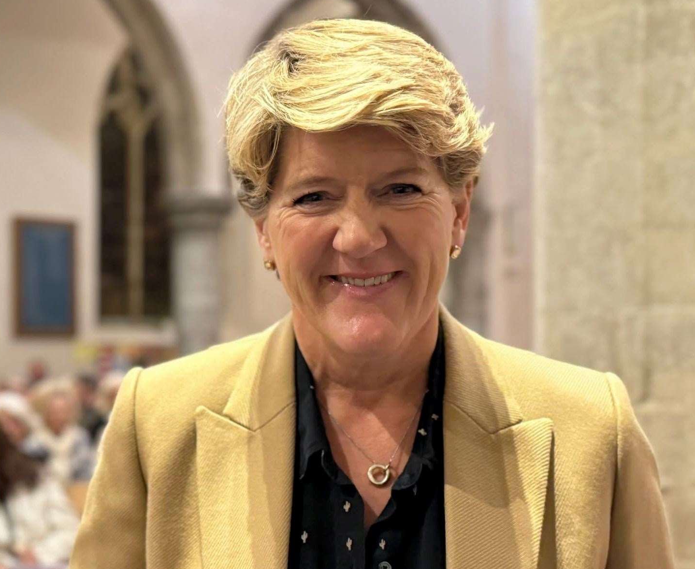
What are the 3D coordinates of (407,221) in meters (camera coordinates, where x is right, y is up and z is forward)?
(0.08, 0.08, 1.36)

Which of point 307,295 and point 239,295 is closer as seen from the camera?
point 307,295

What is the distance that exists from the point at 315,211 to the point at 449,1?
37.9ft

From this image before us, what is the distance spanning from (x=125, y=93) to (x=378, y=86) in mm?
12540

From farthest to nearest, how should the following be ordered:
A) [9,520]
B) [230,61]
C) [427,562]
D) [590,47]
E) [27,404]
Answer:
[230,61] > [27,404] > [9,520] > [590,47] > [427,562]

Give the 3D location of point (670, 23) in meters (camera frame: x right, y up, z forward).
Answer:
(0.99, 0.80, 3.17)

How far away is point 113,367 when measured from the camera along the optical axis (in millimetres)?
11072

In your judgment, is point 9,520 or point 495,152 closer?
point 9,520

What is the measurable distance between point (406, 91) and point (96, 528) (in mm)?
763

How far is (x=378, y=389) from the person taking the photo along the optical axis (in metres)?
1.54

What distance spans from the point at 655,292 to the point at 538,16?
3.35 ft

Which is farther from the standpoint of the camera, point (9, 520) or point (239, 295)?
point (239, 295)

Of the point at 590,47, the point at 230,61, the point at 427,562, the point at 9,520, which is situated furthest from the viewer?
the point at 230,61

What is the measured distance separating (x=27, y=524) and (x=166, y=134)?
677cm

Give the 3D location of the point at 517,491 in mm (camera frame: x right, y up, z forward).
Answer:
(238, -290, 1440)

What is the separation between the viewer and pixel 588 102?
335 centimetres

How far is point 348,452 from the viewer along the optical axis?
1.50m

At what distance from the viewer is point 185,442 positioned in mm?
1503

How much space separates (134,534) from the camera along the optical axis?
150 cm

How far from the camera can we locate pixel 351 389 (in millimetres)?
1542

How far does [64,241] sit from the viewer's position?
1267 centimetres

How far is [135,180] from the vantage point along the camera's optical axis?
13268mm

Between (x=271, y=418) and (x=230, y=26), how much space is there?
10.2 m
